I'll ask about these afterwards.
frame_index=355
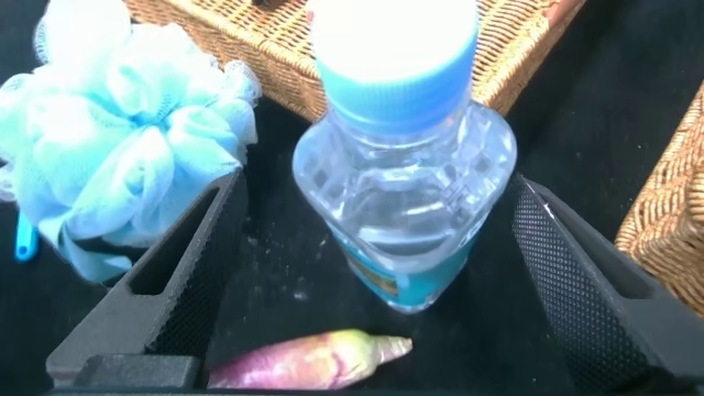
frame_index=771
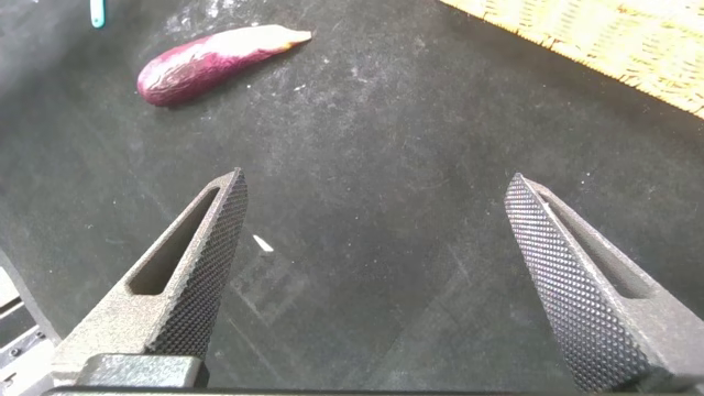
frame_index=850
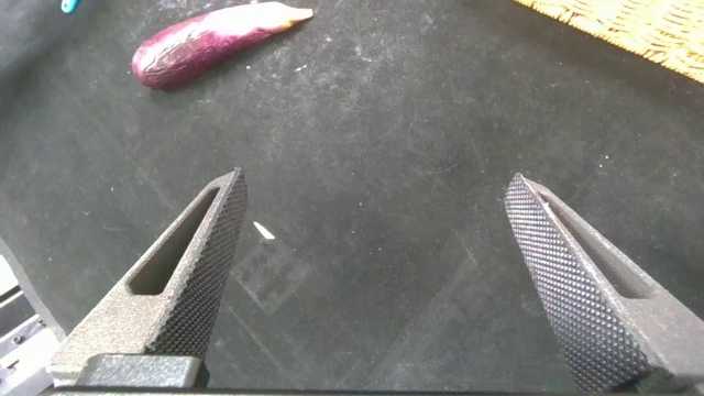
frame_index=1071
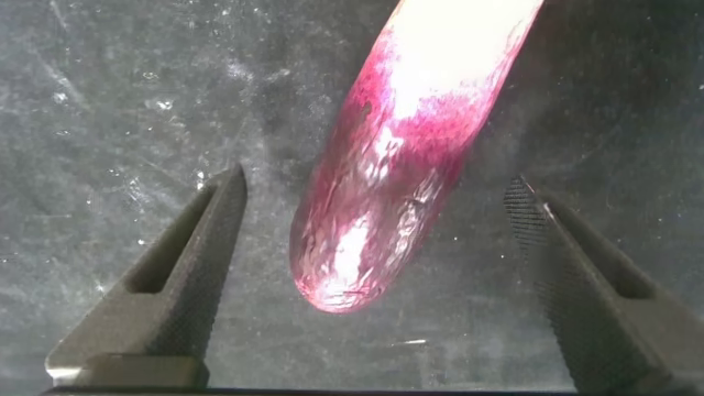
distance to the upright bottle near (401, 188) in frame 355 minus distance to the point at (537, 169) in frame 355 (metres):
-0.131
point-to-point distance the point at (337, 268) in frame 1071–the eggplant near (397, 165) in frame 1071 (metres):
0.040
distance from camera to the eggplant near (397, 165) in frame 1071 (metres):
0.097
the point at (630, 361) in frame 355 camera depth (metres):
0.070
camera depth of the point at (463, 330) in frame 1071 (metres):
0.201
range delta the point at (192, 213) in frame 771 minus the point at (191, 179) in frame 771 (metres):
-0.223
